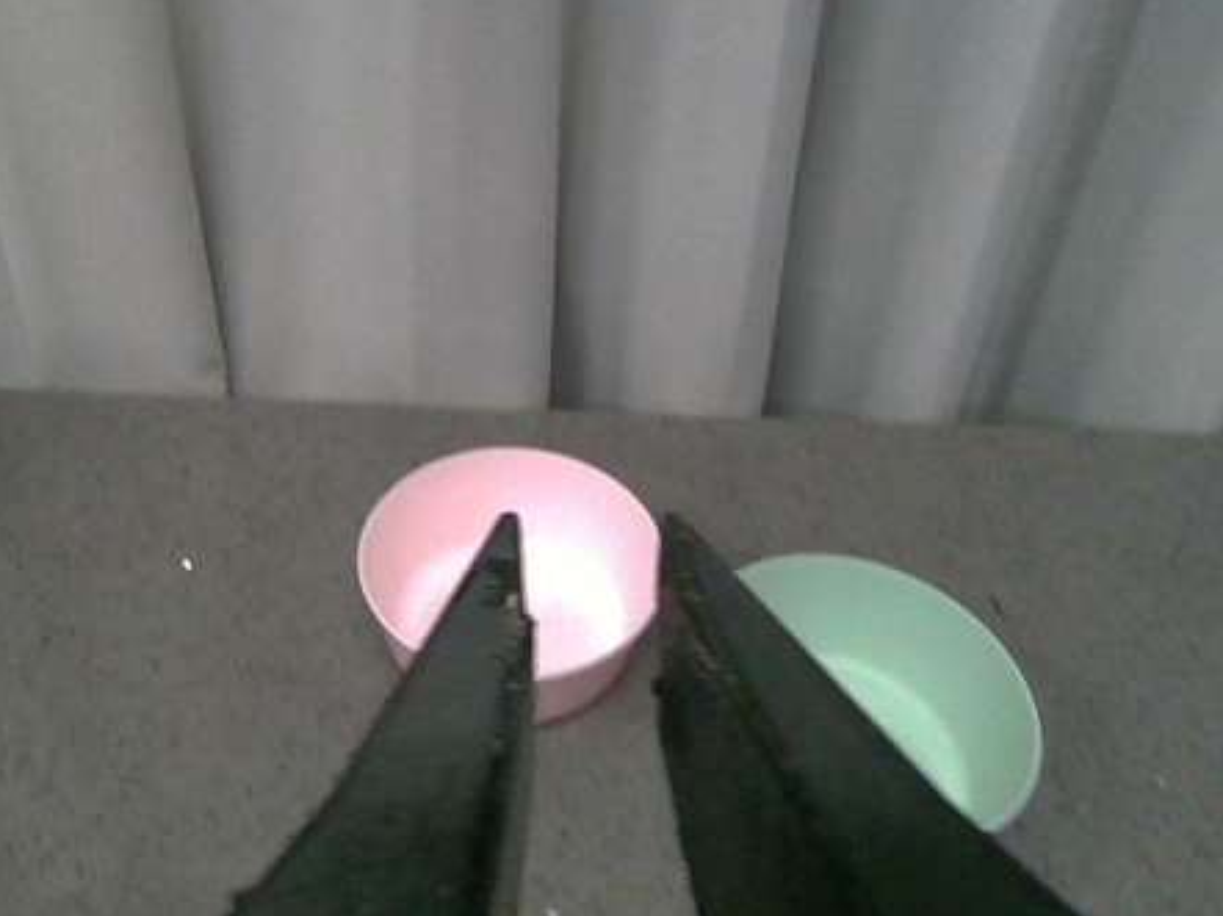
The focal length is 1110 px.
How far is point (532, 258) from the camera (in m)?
0.539
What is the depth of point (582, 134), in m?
0.530
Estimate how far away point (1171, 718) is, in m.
0.423
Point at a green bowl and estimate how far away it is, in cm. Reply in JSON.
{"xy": [895, 640], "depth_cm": 42.1}
